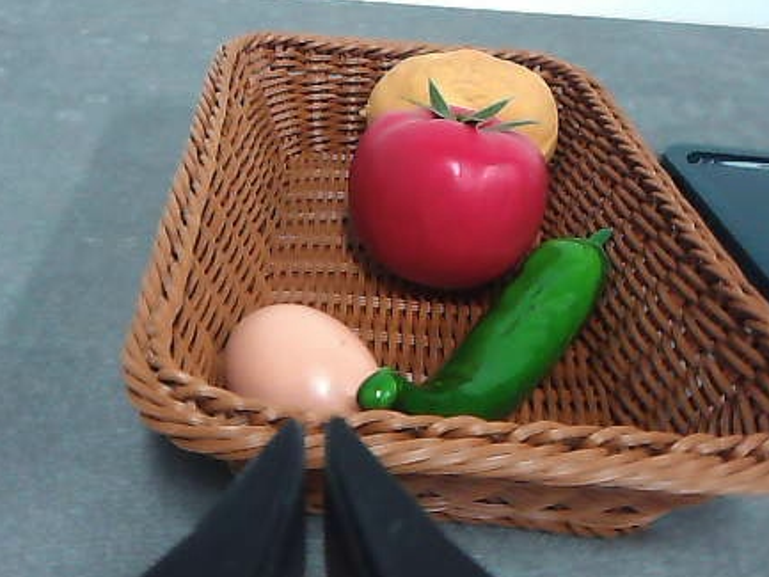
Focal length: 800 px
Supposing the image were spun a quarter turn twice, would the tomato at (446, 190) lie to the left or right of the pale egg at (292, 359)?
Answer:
left
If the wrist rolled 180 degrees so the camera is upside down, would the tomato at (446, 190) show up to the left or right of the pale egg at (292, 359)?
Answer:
left
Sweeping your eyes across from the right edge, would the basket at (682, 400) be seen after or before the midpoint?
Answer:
before
